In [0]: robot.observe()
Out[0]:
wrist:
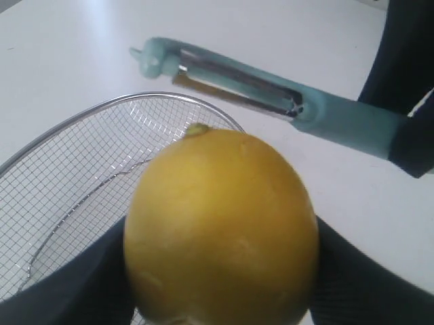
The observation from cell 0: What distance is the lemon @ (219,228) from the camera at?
7.7 cm.
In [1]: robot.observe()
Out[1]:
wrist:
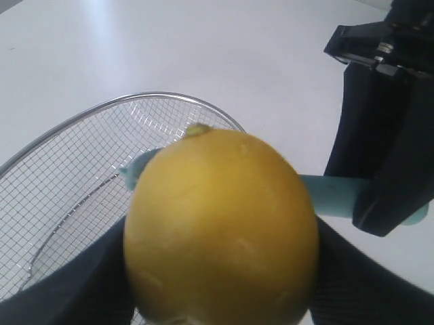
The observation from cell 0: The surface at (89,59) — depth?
46.1 cm.
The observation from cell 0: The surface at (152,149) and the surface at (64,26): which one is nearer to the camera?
The surface at (152,149).
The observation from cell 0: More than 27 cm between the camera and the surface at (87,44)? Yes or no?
Yes.
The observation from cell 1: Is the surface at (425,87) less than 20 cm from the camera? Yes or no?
Yes.
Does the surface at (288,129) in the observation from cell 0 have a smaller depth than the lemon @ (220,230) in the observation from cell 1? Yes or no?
No.
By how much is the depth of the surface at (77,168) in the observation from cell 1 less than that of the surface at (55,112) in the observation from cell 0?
6.0 cm.
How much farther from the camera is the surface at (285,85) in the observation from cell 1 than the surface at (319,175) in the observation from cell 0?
8.4 cm.
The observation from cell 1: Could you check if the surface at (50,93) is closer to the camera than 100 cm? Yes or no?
Yes.
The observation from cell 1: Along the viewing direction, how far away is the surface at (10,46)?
46.4 cm.
